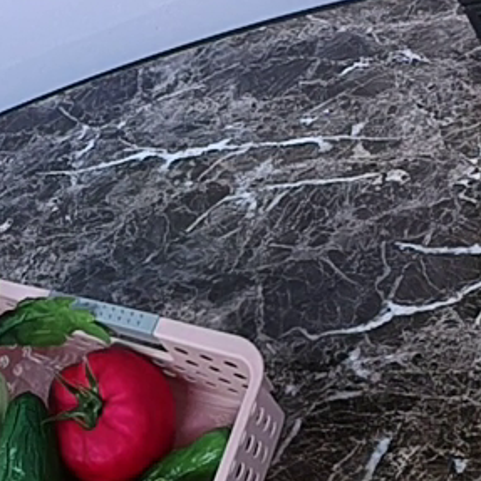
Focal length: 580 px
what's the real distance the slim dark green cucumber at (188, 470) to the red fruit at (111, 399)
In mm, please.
57 mm.
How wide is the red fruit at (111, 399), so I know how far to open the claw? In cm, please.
6.7 cm.
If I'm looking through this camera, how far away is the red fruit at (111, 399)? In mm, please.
306 mm.
